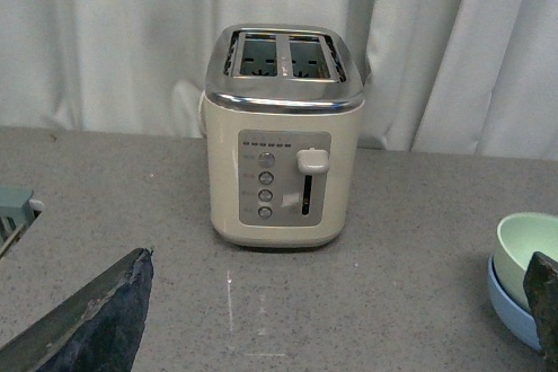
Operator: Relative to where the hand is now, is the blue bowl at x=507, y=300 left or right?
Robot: right
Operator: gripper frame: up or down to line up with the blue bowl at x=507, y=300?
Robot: down
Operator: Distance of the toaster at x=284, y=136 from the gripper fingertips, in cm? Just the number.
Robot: 30.9
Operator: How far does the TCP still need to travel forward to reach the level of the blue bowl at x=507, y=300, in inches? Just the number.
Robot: 8.0
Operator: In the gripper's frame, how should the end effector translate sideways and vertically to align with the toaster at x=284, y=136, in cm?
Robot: 1.7 to the left, then 10.0 down
